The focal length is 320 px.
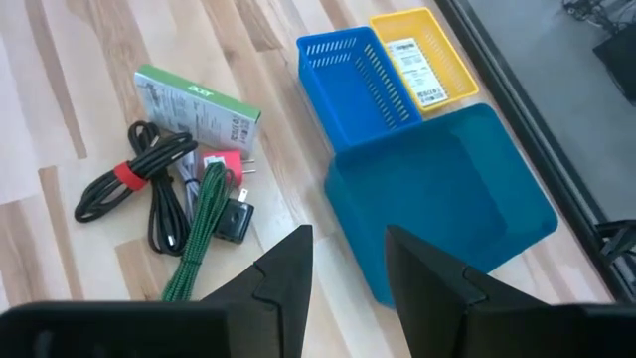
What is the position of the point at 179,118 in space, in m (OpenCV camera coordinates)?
(-0.146, -0.066, 0.336)

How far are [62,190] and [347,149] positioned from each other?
11.46 inches

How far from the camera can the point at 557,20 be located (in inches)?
92.13

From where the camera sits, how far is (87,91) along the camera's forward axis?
0.355 meters

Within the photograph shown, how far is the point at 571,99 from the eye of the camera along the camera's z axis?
2075mm

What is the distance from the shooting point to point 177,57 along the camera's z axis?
1.312 feet

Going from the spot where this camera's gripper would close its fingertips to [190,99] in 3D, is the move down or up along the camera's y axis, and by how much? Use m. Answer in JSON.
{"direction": "up", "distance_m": 0.095}

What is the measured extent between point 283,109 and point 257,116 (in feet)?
0.373

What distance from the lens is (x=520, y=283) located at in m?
0.434

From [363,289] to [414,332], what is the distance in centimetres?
30.2

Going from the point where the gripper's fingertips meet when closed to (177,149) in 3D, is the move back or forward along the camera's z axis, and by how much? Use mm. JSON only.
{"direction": "forward", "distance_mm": 195}

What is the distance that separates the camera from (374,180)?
0.420 m

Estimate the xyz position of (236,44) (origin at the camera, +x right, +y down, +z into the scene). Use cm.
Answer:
(-11.2, -18.4, 43.1)

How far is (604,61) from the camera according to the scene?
2314 mm

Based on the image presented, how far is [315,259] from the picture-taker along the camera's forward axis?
1.203 feet

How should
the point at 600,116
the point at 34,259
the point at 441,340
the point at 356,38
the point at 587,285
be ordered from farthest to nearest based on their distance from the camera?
1. the point at 600,116
2. the point at 587,285
3. the point at 356,38
4. the point at 34,259
5. the point at 441,340

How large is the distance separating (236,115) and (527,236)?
0.380 meters

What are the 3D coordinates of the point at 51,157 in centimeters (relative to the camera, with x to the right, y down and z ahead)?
(-27.2, -2.4, 32.4)

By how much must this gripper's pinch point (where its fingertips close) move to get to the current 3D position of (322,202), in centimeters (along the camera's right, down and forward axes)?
(-0.7, 0.6, 28.3)

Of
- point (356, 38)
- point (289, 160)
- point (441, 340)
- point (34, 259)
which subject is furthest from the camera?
point (356, 38)

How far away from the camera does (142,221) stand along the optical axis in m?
0.329

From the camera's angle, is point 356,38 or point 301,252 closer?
point 301,252

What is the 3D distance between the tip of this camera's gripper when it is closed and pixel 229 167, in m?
0.256

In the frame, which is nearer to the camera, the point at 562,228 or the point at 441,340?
the point at 441,340

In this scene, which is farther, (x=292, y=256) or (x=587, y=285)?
(x=587, y=285)

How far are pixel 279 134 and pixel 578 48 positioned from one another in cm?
283.8

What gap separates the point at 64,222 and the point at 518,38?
8.559 ft
